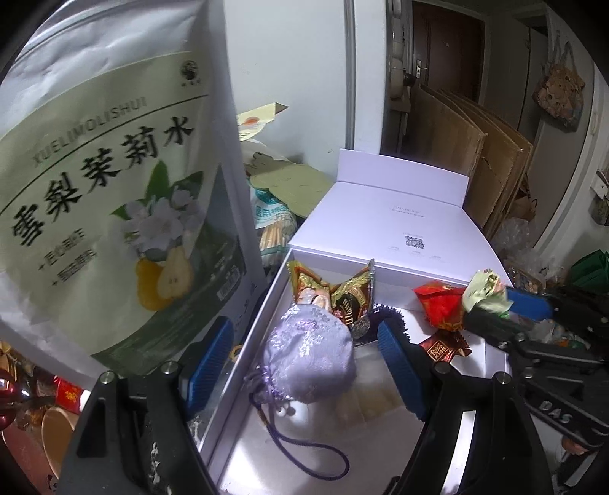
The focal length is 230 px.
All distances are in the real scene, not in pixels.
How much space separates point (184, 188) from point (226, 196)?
0.03 metres

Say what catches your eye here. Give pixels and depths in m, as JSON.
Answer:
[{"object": "lilac pouch", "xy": [310, 360], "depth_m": 0.128}, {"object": "white box", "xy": [267, 305], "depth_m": 0.166}]

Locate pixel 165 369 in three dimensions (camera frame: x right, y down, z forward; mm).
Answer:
(-51, 41, 68)

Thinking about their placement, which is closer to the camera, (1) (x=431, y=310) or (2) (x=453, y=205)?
(1) (x=431, y=310)

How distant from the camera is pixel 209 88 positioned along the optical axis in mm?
87

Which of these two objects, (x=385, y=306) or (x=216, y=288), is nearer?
(x=216, y=288)

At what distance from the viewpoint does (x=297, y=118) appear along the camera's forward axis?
1.081ft

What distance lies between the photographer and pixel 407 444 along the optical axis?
129 millimetres

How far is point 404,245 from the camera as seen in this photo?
20.3cm

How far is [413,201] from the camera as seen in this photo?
310mm

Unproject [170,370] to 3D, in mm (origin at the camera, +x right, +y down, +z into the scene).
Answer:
(-49, 41, 69)

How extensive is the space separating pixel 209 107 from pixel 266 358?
0.491 feet

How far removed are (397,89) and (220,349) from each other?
43.81 inches

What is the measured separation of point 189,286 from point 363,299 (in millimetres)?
119

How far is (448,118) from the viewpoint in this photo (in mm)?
356

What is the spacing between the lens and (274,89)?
11.79 inches

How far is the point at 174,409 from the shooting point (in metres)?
0.05

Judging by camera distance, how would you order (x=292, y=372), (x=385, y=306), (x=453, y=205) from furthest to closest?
(x=453, y=205), (x=385, y=306), (x=292, y=372)
